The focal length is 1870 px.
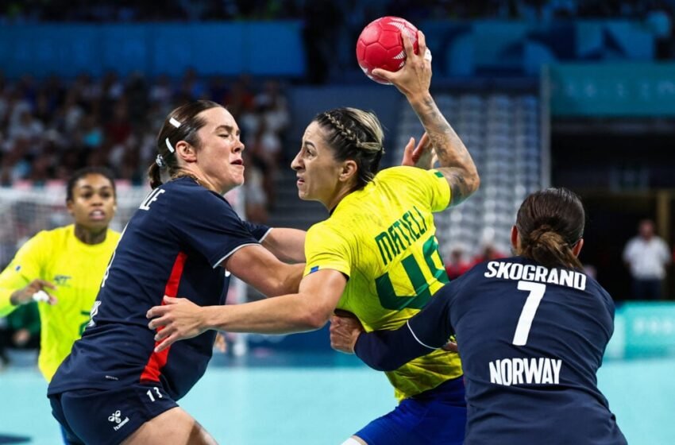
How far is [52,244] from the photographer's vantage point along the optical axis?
12.1 m

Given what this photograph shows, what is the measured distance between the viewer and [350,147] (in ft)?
22.8

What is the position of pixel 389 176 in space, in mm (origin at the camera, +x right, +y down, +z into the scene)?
(205, -183, 7348)

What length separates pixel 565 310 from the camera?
5.68 meters

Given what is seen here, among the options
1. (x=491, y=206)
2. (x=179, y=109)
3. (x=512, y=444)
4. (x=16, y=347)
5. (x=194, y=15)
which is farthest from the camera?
(x=194, y=15)

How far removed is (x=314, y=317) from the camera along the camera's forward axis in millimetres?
6016

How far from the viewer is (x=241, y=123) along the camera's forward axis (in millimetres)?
34406

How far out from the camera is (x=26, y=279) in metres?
11.5

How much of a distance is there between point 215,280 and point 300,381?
15129mm

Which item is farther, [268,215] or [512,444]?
[268,215]

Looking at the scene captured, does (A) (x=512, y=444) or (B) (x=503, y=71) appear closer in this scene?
(A) (x=512, y=444)

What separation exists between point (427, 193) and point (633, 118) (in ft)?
94.3

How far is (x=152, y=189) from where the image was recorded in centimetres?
739

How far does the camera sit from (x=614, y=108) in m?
33.2

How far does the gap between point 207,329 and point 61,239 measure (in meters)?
6.29

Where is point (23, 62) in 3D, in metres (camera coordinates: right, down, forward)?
(-6.32, -3.22, 37.53)

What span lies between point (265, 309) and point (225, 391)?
47.0 ft

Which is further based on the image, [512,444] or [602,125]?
[602,125]

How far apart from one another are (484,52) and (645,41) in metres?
3.06

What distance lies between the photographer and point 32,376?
23797 mm

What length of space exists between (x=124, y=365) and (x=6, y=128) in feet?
95.1

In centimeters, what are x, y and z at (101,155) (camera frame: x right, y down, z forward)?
(-418, -119, 3306)

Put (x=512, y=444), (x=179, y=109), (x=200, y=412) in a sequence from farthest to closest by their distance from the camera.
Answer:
(x=200, y=412), (x=179, y=109), (x=512, y=444)
